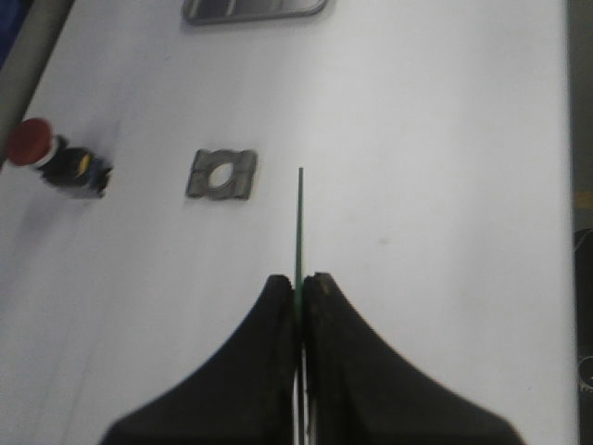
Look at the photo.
point [544, 179] camera distance: 29.3 centimeters
lens-to-point [460, 21] distance: 35.6 centimeters
measured depth of point [424, 311]: 28.4 centimeters
point [224, 238] depth (from camera): 34.5 centimeters
which nearer point [507, 400] or point [500, 60]: point [507, 400]
point [346, 207] observed depth: 32.5 centimeters
3D dist point [224, 238] to point [424, 311]: 15.3 centimeters
